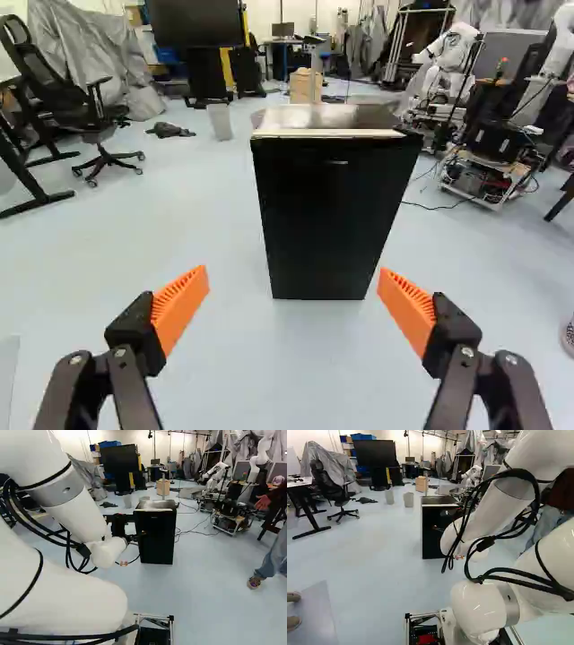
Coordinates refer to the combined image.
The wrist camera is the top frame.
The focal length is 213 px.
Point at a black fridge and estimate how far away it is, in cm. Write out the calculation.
Pixel: (327, 216)
Edge pixels: (259, 202), (400, 202)
Span in the image = 400 - 259 = 141 px
Real span ≈ 44.7 cm
Depth = focal length * real span / span in the image = 213 * 44.7 / 141 = 67.5 cm
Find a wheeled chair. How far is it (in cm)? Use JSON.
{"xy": [99, 121], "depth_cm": 153.2}
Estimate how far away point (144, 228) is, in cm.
144.6
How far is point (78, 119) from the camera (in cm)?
152.2
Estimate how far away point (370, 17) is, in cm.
651.5
